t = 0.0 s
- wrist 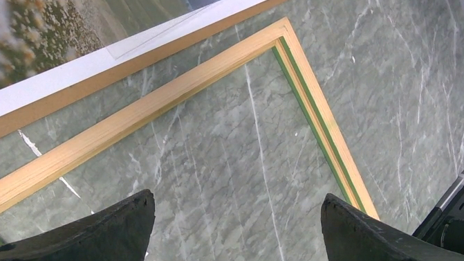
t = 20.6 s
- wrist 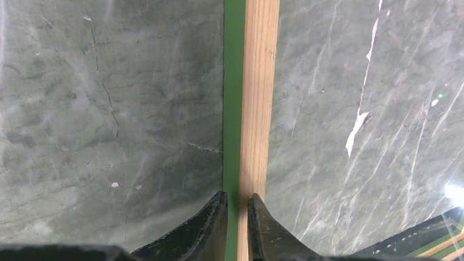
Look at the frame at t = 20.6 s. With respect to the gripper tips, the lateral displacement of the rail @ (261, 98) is 1.1 cm right.
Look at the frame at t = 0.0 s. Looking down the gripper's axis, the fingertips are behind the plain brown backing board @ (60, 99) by 10.2 cm.
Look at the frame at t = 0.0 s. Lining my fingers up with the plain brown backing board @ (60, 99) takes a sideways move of 14.3 cm left.
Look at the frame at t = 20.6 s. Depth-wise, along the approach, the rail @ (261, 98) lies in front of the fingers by 2.3 cm.
